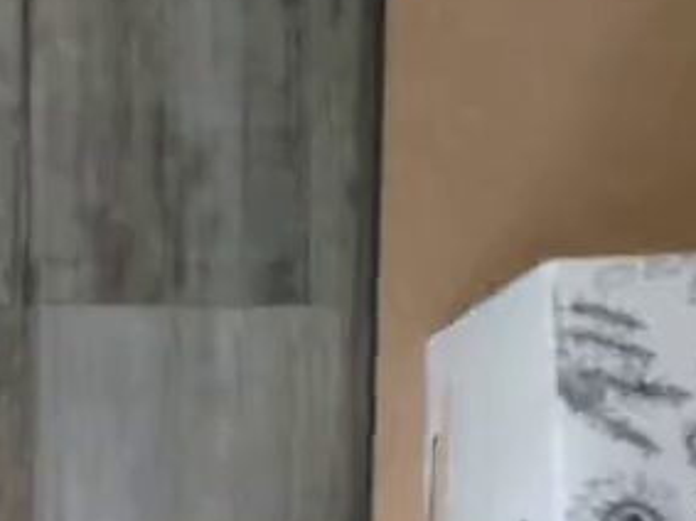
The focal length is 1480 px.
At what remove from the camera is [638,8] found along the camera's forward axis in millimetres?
385

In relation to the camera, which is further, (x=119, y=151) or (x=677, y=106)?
(x=119, y=151)

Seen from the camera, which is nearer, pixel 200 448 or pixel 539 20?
pixel 539 20

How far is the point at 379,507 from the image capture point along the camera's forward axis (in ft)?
1.220

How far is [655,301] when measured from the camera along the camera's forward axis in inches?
7.59

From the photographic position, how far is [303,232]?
0.451 meters

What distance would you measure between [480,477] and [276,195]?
0.698 ft

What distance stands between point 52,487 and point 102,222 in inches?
3.21

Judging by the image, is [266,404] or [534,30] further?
[266,404]

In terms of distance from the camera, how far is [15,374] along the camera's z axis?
44.0cm

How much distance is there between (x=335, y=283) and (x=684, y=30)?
0.419 feet

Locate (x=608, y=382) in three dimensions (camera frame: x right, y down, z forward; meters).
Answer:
(0.033, 0.016, 0.192)

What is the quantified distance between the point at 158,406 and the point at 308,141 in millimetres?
93

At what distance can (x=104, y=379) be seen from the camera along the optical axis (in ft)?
1.450

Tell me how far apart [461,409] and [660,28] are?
0.143 m

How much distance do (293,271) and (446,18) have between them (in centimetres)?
10.1

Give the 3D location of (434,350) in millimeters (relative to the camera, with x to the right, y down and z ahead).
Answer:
(21, 21, 355)

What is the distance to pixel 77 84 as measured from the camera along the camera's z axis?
0.452 m

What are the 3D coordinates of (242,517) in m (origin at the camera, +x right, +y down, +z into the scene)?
(-0.032, 0.077, 0.440)

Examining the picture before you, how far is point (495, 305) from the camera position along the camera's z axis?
0.800 feet

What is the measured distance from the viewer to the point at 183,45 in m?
0.456
